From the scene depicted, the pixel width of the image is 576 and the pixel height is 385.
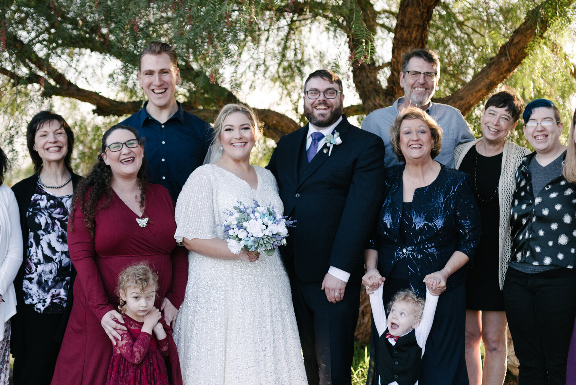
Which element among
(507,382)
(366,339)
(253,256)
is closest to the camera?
(253,256)

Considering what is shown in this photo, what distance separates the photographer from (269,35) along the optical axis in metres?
5.42

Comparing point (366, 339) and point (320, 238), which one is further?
point (366, 339)

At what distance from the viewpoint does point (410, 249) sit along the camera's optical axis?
3679 mm

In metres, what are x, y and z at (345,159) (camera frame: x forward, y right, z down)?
(3.75, 0.31, -0.17)

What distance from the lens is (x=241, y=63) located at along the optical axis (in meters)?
5.34

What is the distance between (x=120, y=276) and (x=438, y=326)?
168cm

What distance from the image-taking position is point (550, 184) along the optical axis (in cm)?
367

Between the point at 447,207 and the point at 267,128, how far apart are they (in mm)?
2963

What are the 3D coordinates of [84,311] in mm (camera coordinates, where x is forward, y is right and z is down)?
(3410, -1006, 591)

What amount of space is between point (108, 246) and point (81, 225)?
162 mm

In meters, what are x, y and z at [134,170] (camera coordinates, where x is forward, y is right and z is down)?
(3.43, -0.76, -0.11)

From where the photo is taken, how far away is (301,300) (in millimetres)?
3823

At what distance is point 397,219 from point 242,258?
2.82ft

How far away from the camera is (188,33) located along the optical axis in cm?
407

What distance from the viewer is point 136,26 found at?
4.58 m

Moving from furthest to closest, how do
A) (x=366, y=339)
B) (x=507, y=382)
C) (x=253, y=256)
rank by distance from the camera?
(x=366, y=339)
(x=507, y=382)
(x=253, y=256)

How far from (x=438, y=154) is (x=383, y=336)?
116 cm

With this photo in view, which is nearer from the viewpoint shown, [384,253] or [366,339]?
[384,253]

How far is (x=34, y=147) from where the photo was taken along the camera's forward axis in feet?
12.2

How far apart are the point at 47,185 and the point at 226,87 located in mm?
1928

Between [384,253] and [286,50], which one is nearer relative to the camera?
[384,253]

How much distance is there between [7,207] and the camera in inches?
143
